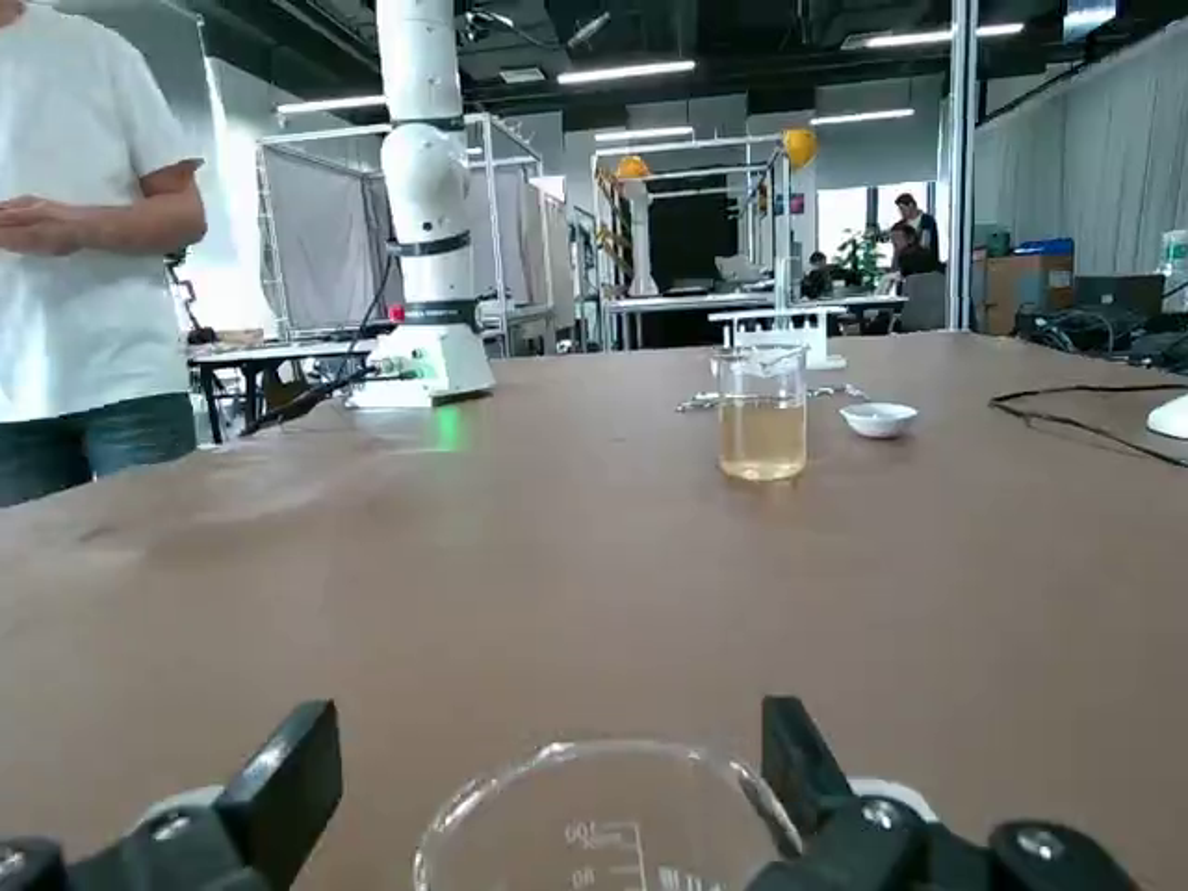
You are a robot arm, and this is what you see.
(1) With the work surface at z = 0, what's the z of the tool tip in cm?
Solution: 7.2 cm
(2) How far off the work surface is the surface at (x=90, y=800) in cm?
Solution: 0.0 cm
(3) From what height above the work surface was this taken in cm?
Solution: 15.9 cm
